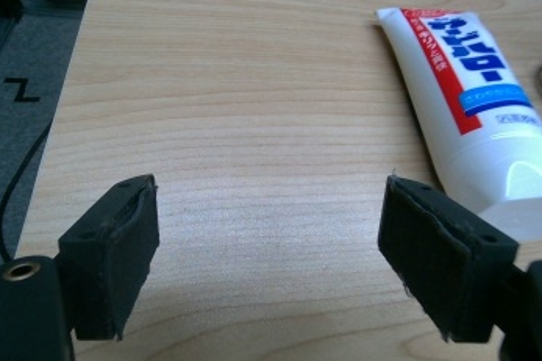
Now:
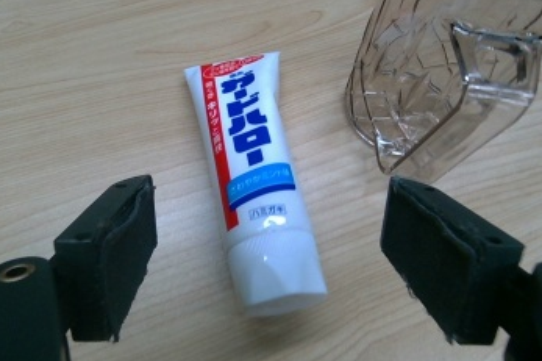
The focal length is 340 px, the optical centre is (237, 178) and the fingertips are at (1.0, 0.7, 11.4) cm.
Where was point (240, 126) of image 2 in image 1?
[464, 53]
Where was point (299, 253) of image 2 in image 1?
out of view
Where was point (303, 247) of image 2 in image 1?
out of view
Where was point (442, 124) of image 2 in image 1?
out of view
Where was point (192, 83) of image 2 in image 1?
[391, 20]
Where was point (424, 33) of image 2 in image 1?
out of view
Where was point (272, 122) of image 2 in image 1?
[500, 54]
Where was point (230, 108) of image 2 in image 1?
[446, 39]
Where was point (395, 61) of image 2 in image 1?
out of view
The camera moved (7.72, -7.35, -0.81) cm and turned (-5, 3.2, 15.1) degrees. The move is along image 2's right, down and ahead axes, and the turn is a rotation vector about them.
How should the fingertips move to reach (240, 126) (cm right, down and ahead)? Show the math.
Match in image 1: (464, 53)
Lens distortion: small
Without the rotation = (464, 53) rotated by (5, -3.2, -15.1) degrees = (403, -31)
Parallax in x = 403 - 240 = 163 px
Pixels from centre = 403 - 237 = 166 px
Depth = (focal length * move right - pixels from centre * move ahead) / parallax = (340 * 7.72 - 166 * (-0.81)) / 163 = (2624.8 - (-134.46)) / 163 = 2759.26 / 163 = 16.9 cm
Right of the camera = (x - centre x) * depth / focal length = (240 - 237) * 16.9 / 340 = 0.1 cm
Down from the camera = (y - centre y) * depth / focal length = (126 - 178) * 16.9 / 340 = -2.6 cm
From the fingertips = (right, down, depth) - fingertips = (0.1, -2.6, 16.9) - (1.0, 0.7, 11.4) = (-0.9, -3.3, 5.5) cm
If I closed now, would that point be between the fingertips? no
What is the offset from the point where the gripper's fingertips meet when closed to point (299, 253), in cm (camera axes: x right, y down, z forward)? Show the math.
Match in image 1: out of view, so can't triangulate
Estimated depth ≈ 13.1 cm
Right of the camera = (x - centre x) * depth / focal length = (299 - 237) * 13.1 / 340 = 2.4 cm
Down from the camera = (y - centre y) * depth / focal length = (253 - 178) * 13.1 / 340 = 2.9 cm
From the fingertips = (right, down, depth) - fingertips = (2.4, 2.9, 13.1) - (1.0, 0.7, 11.4) = (1.4, 2.2, 1.7) cm
If I closed now, would that point be between the fingertips? no
